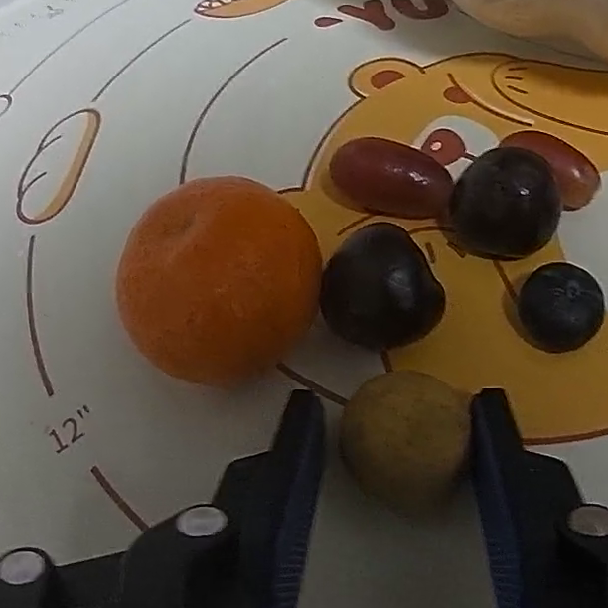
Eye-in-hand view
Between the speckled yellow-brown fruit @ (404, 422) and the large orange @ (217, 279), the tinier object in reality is the speckled yellow-brown fruit.
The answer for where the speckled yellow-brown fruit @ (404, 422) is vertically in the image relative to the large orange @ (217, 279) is down.
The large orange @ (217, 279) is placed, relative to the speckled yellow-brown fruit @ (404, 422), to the left in this shot.
